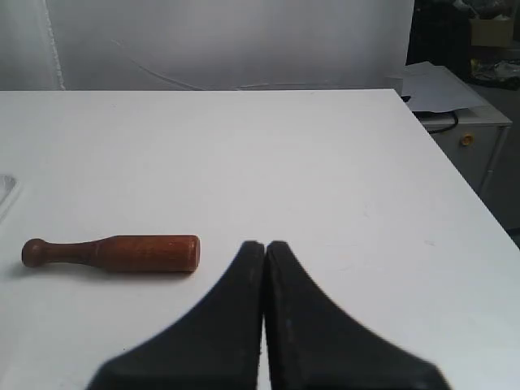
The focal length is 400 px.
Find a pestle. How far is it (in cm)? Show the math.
Location: (112, 254)
Edges: (21, 254), (199, 254)
Apparent size = 199 − 21 = 178 px
True size ≈ 14.9 cm
Distance = focal length × true size ÷ apparent size = 400 × 14.9 ÷ 178 = 33.5 cm
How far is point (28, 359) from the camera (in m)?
0.285
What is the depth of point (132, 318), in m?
0.315
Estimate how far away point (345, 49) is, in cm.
76.3
